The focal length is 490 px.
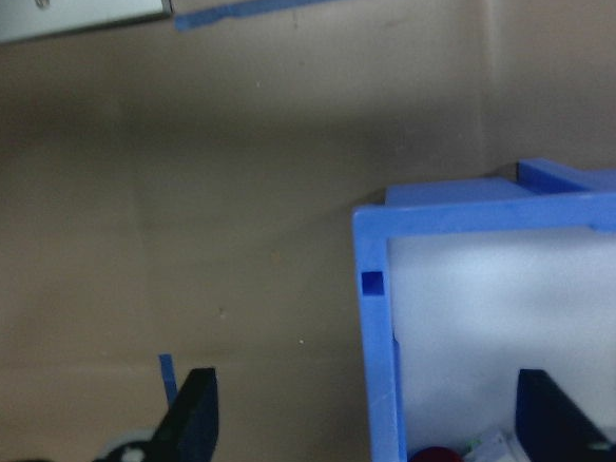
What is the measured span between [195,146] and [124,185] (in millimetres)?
55

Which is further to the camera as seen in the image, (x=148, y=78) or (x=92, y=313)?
(x=92, y=313)

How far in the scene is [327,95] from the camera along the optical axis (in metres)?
0.282

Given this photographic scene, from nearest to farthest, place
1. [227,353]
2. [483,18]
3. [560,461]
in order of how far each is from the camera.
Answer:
1. [560,461]
2. [483,18]
3. [227,353]

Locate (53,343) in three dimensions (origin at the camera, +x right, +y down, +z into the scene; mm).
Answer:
(-182, 80, 353)

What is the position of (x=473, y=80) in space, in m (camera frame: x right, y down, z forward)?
(0.092, -0.083, 0.268)

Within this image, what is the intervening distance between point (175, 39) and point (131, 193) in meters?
0.100

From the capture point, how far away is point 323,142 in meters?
0.288

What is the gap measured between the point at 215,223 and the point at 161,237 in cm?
3.9

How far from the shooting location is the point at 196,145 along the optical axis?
30.2 cm

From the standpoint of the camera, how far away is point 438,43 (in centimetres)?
26.6

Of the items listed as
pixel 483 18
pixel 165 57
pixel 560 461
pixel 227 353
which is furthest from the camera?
pixel 227 353

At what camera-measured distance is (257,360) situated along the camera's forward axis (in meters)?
0.326

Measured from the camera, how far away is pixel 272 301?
1.034ft

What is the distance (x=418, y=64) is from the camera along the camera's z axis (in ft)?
0.886

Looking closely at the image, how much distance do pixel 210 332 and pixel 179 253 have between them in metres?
0.057

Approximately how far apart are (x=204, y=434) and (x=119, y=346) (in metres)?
0.239

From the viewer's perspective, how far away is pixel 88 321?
344mm

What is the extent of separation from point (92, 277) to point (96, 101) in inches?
4.62

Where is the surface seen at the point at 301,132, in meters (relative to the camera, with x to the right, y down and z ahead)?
(-0.004, -0.059, 0.289)

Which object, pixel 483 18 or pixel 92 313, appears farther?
pixel 92 313

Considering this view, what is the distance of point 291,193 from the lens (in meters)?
0.298
